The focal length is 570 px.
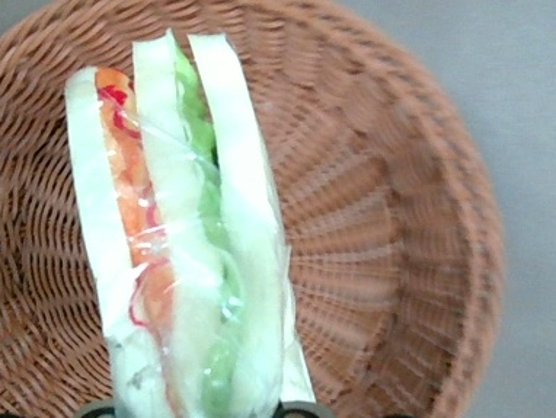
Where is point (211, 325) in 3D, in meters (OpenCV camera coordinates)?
(-0.015, 0.027, 0.131)

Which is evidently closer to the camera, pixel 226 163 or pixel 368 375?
pixel 226 163

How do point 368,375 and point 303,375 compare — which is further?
point 368,375

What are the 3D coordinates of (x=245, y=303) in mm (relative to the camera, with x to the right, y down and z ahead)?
(-8, 22, 134)

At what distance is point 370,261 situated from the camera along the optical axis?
0.307 m

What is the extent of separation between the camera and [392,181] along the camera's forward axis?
0.295m

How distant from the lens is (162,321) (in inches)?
5.08

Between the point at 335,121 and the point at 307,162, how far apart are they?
2.6cm

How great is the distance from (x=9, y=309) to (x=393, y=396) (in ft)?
0.716

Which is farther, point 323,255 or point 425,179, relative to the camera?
point 323,255

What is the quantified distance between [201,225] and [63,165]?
0.196 metres

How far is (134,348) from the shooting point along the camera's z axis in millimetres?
127

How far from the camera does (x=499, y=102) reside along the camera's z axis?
0.303 meters

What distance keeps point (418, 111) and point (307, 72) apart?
0.202 feet

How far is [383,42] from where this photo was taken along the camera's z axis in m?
0.245

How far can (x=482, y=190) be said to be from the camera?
254mm

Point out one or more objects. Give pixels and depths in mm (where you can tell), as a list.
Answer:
- reddish-brown wicker basket (400, 200): 294 mm
- clear-wrapped sandwich (179, 275)

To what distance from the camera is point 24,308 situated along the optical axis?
32.2cm
